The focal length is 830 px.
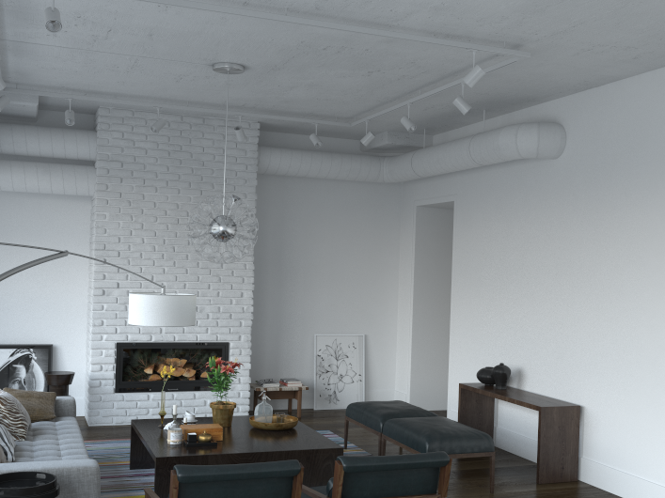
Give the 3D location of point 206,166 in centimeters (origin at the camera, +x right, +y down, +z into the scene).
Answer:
(-132, -86, 884)

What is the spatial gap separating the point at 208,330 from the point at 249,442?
9.85 feet

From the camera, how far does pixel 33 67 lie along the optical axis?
22.6ft

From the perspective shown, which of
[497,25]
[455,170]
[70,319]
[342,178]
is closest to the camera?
[497,25]

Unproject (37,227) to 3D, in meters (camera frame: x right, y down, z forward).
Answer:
(-3.08, -0.22, 8.83)

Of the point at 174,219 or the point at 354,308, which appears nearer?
the point at 174,219

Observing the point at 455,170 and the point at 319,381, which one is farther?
the point at 319,381

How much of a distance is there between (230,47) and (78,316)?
13.6 ft

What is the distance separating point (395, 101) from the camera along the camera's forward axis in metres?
7.66

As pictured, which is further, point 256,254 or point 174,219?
point 256,254

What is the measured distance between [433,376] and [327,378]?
127cm

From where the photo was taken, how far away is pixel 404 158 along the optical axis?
921cm

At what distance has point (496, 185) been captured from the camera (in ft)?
26.9

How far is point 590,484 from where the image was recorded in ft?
21.7

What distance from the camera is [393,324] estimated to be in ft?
33.5

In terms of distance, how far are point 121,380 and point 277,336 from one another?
193 centimetres

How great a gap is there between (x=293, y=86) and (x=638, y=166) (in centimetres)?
293

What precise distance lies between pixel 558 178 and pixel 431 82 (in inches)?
56.2

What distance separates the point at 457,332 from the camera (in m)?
8.79

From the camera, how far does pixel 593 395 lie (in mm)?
6642

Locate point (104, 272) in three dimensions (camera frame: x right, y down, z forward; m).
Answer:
(-2.29, 0.23, 8.47)

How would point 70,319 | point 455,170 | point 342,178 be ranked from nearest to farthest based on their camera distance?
point 455,170 → point 70,319 → point 342,178

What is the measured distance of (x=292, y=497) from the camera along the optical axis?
424cm
